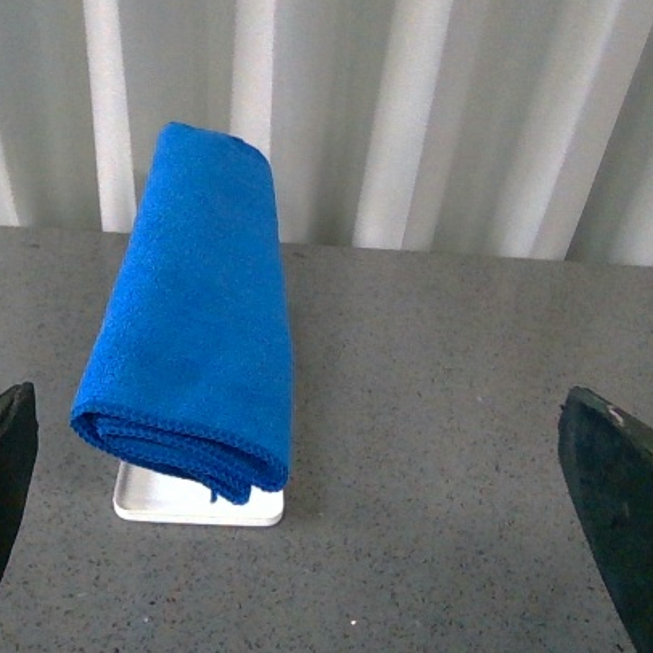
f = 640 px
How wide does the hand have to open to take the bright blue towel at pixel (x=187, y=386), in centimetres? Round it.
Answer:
10 centimetres.
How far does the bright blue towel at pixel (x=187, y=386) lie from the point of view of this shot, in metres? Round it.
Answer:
0.31 metres.
